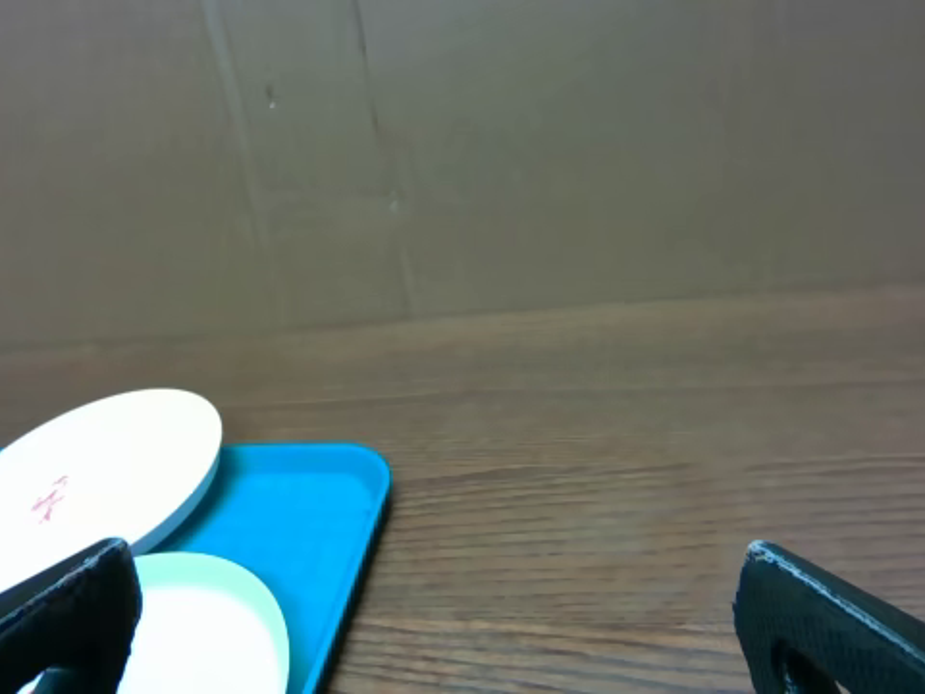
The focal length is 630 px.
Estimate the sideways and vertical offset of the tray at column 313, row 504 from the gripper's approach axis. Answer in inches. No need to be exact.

Left by 3 in / down by 7 in

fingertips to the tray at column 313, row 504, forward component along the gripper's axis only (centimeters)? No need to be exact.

25 cm

